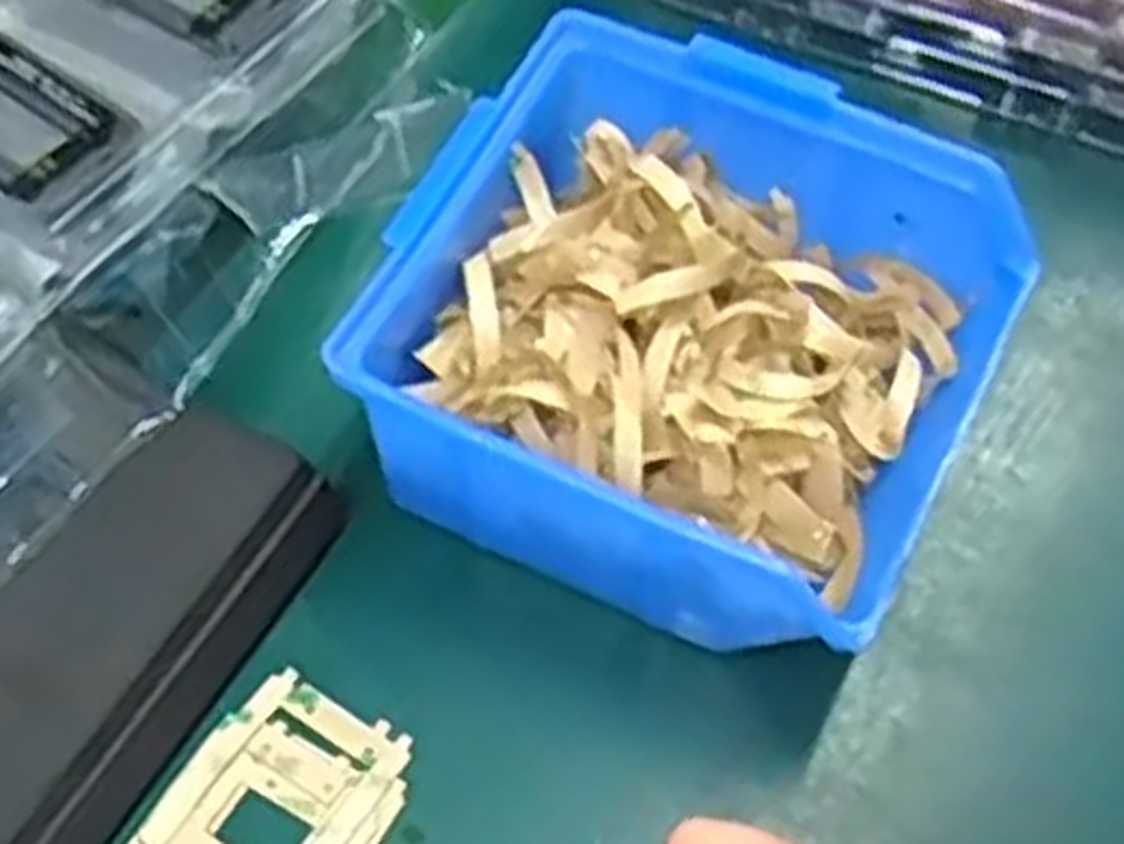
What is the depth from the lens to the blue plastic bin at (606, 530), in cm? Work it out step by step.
Opposite edges: (401, 209), (950, 463)
Real span across the line of sight ≈ 14.7 cm
Span in the image = √((950 - 401)² + (463 - 209)²) = 605 px
Focal length ≈ 1450 px
Distance = focal length · real span / span in the image = 1450 · 14.7 / 605 = 35.2 cm
